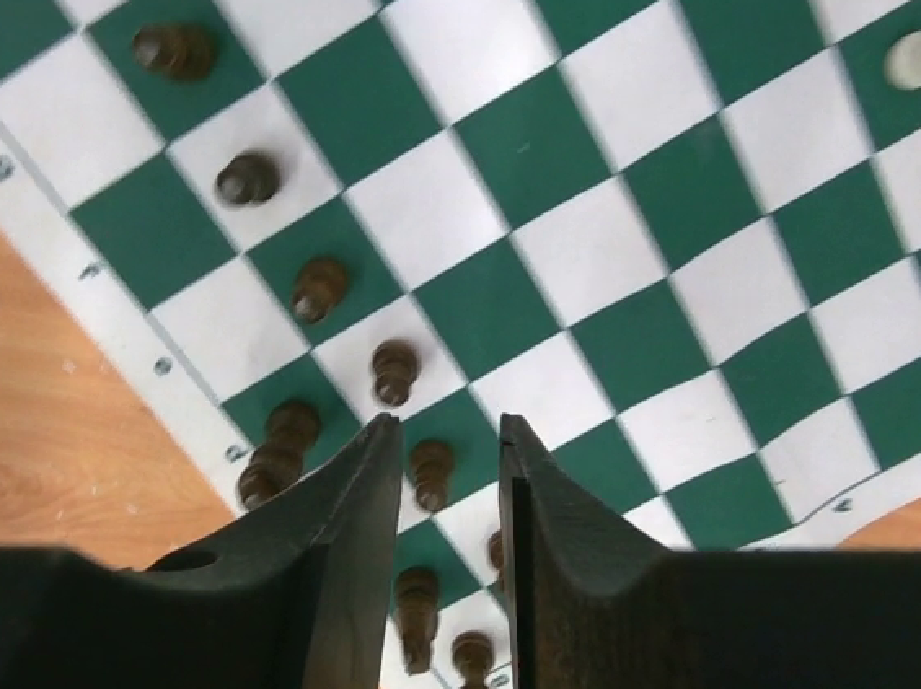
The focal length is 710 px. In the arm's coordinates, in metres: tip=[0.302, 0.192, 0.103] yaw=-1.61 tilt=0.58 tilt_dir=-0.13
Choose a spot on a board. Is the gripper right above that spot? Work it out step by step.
Board: at (607, 153)
Spot straight below the gripper: (443, 326)
Offset right in the image ≈ 0.051 m
Offset up in the image ≈ 0.055 m
Image right, in the arm's axes = (cos(yaw), sin(yaw)) = (cos(-1.61), sin(-1.61)) = (-0.039, -0.999)
Image up, in the arm's axes = (-sin(yaw), cos(yaw)) = (0.999, -0.039)
Move = offset right × image right + offset up × image up = 0.051 × (-0.039, -0.999) + 0.055 × (0.999, -0.039) = (0.053, -0.053) m
Target = tip + move = (0.302, 0.192) + (0.053, -0.053) = (0.355, 0.139) m
Length of the move = √(0.053² + (-0.053)²) = 0.075 m
Lined up (within 0.02 m)? 0.075 ≥ 0.02, so no
